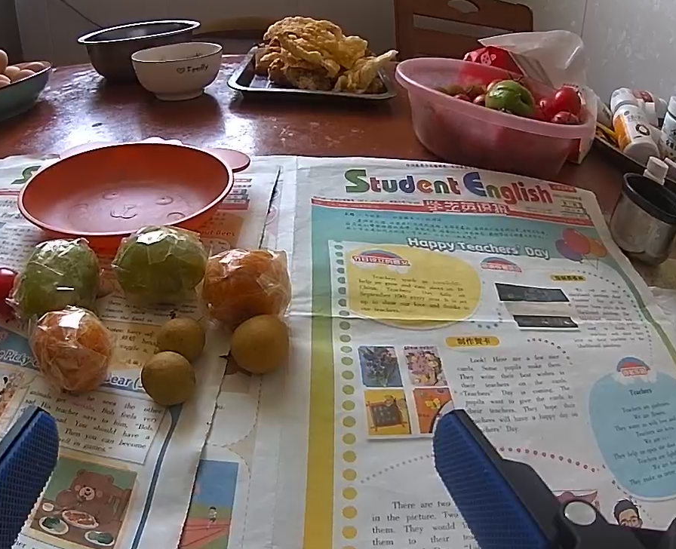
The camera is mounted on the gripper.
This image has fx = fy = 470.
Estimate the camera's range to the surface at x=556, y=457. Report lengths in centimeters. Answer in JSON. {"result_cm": 19.2}
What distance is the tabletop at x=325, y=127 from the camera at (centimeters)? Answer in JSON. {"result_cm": 46.7}
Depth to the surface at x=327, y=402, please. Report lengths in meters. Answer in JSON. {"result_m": 0.205}
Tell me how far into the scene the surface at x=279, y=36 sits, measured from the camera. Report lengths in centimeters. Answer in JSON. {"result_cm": 54.7}
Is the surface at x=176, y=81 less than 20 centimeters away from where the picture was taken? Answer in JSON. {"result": false}
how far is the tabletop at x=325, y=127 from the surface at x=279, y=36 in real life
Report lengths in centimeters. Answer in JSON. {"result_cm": 18.7}
